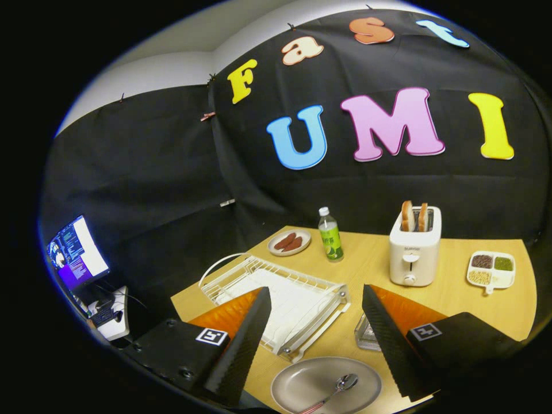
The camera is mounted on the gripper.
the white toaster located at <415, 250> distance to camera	29.9 cm
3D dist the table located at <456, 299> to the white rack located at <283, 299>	44.9 cm
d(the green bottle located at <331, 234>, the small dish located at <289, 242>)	28.4 cm
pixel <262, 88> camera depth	81.1 cm
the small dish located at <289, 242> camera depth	78.5 cm
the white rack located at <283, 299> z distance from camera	46.2 cm
